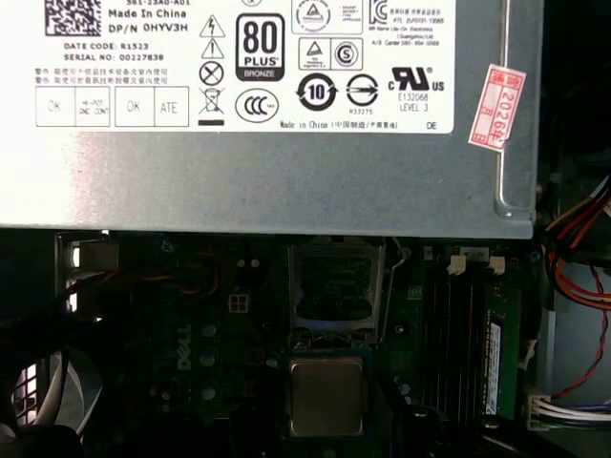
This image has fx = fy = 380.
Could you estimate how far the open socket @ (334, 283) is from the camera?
20.9 centimeters
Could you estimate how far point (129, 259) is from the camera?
19.4 centimeters
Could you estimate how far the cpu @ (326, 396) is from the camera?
14.6 centimeters
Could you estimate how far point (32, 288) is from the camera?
15.1 centimeters
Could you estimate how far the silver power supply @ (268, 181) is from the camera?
6.8 centimeters
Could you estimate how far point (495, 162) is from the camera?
6.9 centimeters
